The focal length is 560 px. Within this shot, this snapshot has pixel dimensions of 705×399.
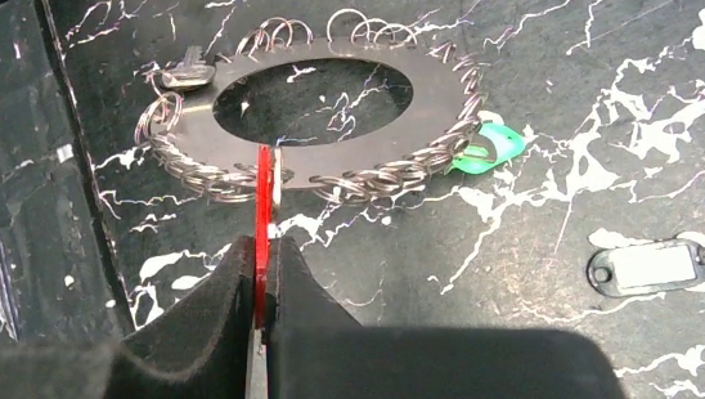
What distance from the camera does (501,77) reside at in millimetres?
283

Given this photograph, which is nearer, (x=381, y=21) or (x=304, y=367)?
(x=304, y=367)

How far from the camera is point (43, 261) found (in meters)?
0.305

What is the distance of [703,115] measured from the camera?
0.881 feet

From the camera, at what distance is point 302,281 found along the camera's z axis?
10.7 centimetres

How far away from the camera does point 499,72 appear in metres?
0.283

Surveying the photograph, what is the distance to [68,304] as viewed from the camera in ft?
0.982

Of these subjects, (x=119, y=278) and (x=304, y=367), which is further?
(x=119, y=278)

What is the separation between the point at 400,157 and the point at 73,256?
0.209 metres

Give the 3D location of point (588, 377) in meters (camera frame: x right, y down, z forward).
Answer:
(0.014, 0.010, 0.034)

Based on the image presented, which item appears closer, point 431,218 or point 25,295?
point 431,218

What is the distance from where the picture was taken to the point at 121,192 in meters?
0.301

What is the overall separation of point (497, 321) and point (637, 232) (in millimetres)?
74

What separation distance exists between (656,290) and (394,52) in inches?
6.30

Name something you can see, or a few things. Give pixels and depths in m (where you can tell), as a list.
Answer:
- keyring [353, 161]
- red key [265, 201]: 0.140 m
- dark-and-white key [651, 267]: 0.259 m
- green key [489, 148]: 0.275 m

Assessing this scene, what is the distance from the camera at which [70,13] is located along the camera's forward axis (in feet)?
1.057

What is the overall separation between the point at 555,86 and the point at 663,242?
0.279 ft

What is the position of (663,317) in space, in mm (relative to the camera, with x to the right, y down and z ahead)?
(135, 51, 260)
